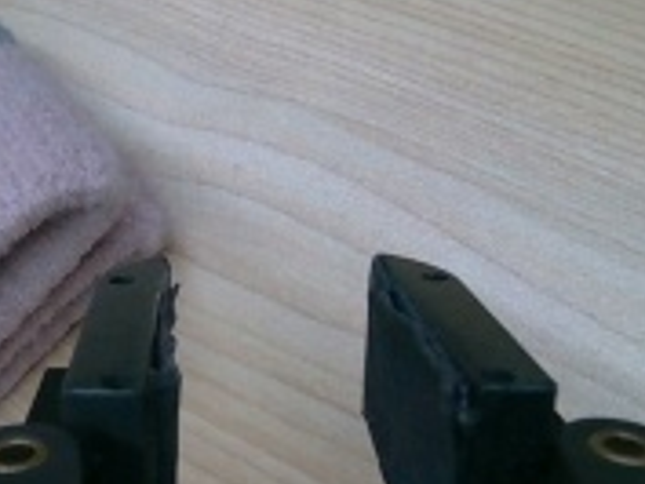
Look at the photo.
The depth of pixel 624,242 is 17.1 centimetres.
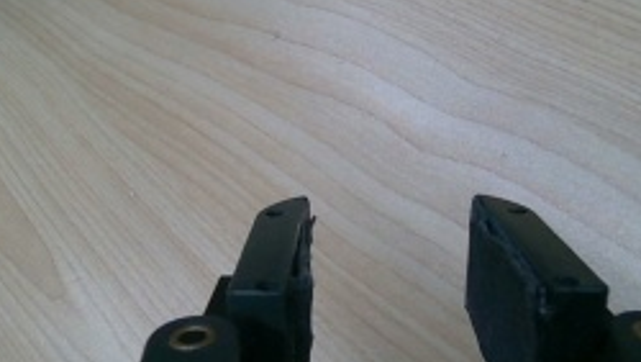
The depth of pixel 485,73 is 17.2 centimetres.
